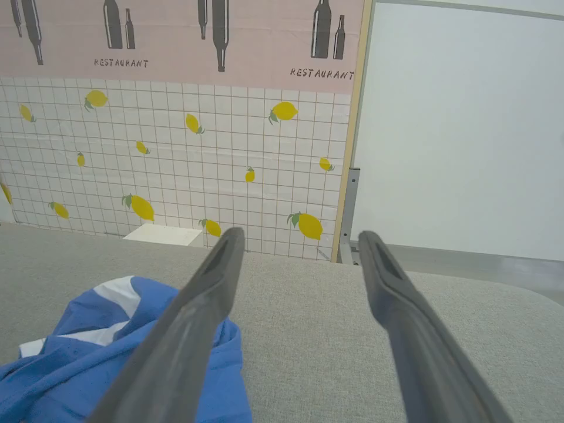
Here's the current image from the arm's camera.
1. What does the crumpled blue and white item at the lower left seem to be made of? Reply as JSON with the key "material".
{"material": "fabric"}
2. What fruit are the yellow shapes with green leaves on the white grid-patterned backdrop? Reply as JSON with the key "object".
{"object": "lemon"}
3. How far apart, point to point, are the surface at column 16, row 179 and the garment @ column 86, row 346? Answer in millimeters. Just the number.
1234
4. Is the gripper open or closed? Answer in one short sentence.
The gripper is open.
